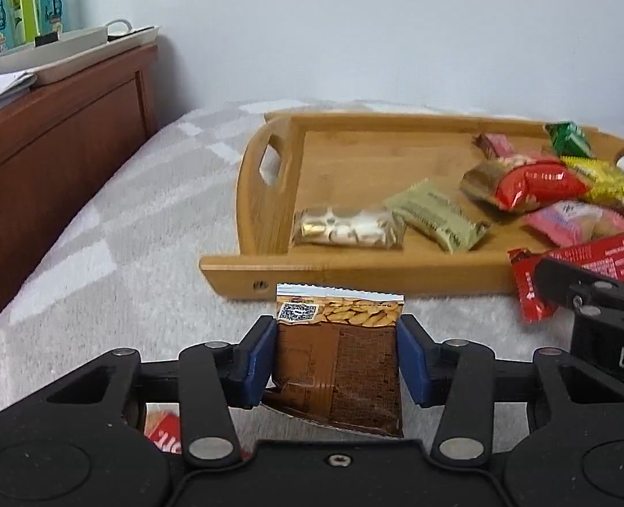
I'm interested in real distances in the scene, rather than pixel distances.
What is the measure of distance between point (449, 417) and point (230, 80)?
0.66 meters

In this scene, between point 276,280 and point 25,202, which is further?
point 25,202

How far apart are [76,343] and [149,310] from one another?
0.05 metres

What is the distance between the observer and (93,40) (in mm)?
408

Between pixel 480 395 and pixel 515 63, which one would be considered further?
pixel 515 63

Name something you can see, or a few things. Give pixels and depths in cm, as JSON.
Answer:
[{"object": "red bar", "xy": [604, 261], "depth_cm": 17.2}, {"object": "brown almond packet", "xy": [347, 376], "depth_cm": 13.7}, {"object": "wooden cabinet", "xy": [26, 158], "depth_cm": 31.5}, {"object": "red packet", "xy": [166, 436], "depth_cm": 16.4}]

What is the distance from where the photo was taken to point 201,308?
23.6 centimetres

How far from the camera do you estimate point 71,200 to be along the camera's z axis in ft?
1.30

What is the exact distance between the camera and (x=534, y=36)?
55.5cm

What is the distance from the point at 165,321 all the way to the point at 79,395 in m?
0.15

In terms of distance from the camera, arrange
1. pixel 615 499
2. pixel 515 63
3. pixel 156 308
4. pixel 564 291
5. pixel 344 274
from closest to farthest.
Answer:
pixel 615 499, pixel 564 291, pixel 344 274, pixel 156 308, pixel 515 63

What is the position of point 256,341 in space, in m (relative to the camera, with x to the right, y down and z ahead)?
(-0.017, 0.027, 0.127)

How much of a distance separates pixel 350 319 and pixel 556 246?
169 mm

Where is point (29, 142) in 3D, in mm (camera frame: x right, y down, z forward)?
(-256, -93, 314)

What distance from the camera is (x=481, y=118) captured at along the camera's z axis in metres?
0.41

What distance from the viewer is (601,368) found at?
10.8 centimetres

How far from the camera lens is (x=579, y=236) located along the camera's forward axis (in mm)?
225

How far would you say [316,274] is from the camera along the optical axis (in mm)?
215
